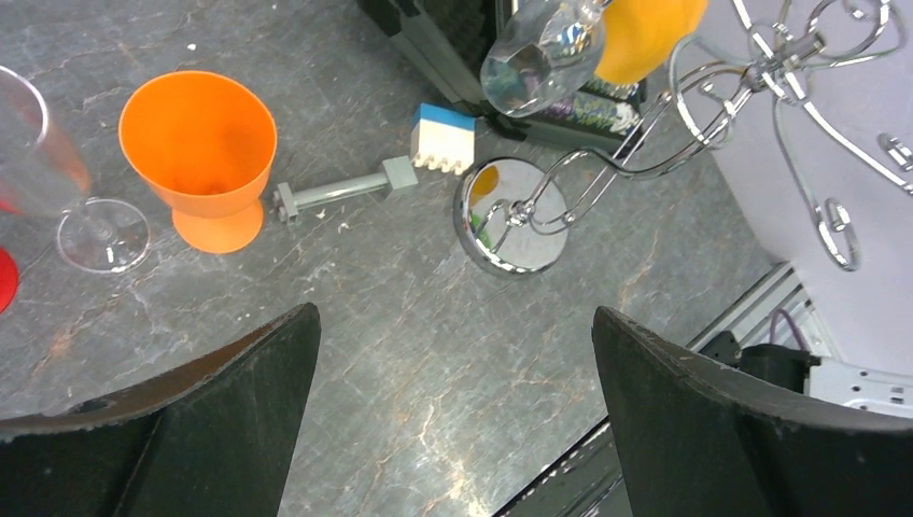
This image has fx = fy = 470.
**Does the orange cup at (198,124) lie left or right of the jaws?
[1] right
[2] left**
[2]

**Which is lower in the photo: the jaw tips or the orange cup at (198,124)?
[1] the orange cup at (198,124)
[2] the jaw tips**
[2]

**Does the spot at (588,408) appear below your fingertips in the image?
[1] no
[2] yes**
[2]

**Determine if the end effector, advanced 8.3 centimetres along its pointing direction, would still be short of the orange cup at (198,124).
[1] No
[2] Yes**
[2]

